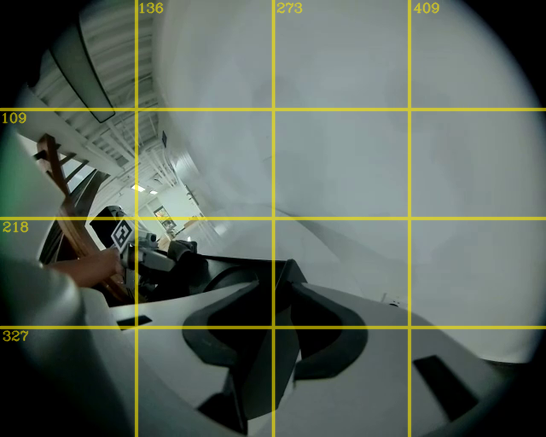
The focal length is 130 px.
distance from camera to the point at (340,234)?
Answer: 32.4 centimeters
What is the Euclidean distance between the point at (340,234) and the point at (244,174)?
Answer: 42.4 centimeters
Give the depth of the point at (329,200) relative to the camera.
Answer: 29.5 centimeters
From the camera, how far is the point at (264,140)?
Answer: 33.1 centimeters
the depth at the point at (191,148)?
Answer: 82.1 centimeters
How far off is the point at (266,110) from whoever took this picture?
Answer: 26.3 centimeters
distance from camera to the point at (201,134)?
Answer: 57.8 centimeters
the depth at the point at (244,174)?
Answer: 51.4 centimeters
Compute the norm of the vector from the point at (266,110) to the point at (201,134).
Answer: 53.0 centimeters
